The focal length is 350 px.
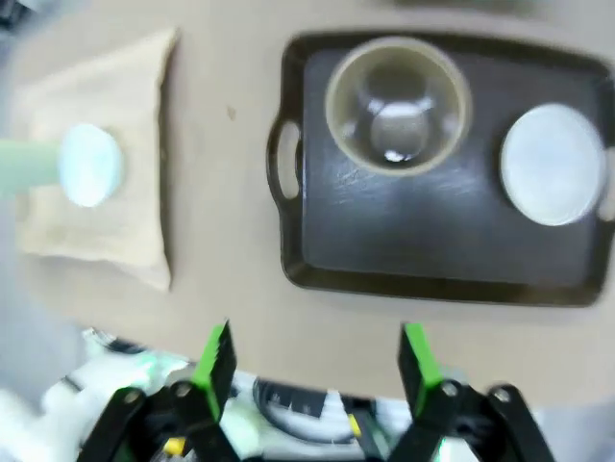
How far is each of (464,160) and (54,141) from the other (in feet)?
2.095

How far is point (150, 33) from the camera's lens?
1.329ft

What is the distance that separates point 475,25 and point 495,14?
3.1cm

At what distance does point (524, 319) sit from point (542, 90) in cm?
26.6

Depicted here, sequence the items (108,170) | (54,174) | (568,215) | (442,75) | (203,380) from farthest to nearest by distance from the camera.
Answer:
(54,174), (108,170), (568,215), (442,75), (203,380)

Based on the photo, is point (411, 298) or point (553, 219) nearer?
point (553, 219)

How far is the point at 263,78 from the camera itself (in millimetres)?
382

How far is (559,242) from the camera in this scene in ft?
1.071

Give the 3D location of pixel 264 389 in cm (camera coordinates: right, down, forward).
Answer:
(-8.6, 29.6, 63.4)

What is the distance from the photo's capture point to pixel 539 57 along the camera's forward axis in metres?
0.286

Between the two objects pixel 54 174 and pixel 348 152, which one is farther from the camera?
pixel 54 174

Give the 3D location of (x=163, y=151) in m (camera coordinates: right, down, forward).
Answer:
(-0.197, -0.116, 0.437)

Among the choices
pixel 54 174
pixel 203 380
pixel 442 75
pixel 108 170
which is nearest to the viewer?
pixel 203 380

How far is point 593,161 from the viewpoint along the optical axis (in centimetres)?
26.1

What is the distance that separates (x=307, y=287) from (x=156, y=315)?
0.881 feet

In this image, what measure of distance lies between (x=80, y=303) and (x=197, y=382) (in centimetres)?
61.1

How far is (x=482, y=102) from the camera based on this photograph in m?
0.323

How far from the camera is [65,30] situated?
44.4 cm

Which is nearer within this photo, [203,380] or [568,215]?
[203,380]

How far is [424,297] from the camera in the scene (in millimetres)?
360

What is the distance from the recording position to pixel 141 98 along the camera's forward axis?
0.415 m

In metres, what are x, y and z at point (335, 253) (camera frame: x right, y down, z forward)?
(0.031, 0.019, 0.400)

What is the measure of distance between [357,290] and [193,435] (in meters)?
0.313
